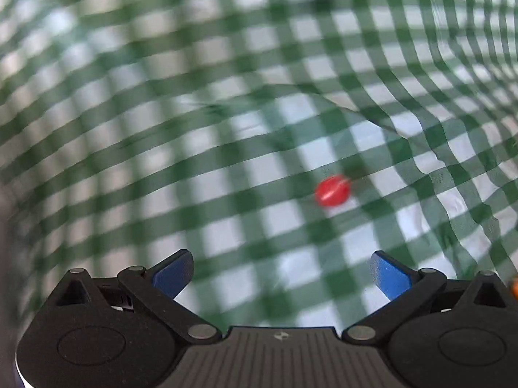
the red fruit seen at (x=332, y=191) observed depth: 25.6 cm
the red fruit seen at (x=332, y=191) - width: 3.5 cm
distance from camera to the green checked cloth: 29.0 cm
